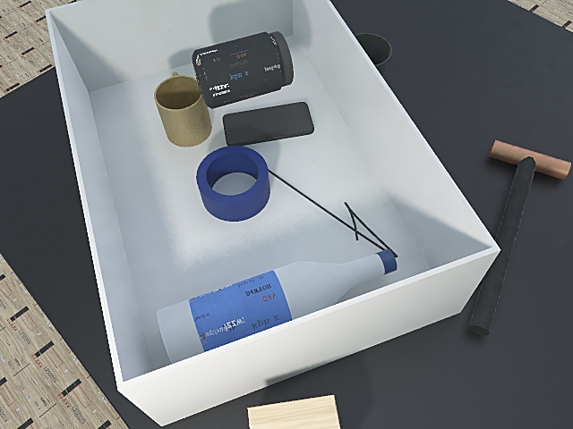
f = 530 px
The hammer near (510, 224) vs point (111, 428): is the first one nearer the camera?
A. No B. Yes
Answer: B
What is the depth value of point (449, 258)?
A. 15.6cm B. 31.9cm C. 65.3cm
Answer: C
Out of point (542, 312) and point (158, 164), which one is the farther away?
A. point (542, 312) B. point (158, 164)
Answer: B
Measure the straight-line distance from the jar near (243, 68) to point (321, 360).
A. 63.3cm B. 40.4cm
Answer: B
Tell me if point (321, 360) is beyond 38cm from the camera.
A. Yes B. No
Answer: A
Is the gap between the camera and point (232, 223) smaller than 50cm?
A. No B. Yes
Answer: A
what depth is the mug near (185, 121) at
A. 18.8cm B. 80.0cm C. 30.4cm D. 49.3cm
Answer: B
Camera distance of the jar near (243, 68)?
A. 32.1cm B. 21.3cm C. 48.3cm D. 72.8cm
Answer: D
